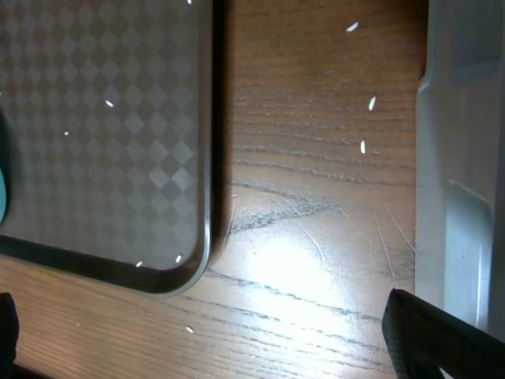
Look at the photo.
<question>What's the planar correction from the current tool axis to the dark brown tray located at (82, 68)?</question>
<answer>8.4 cm to the left, 4.6 cm up</answer>
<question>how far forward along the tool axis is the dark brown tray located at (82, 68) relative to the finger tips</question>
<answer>18.6 cm</answer>
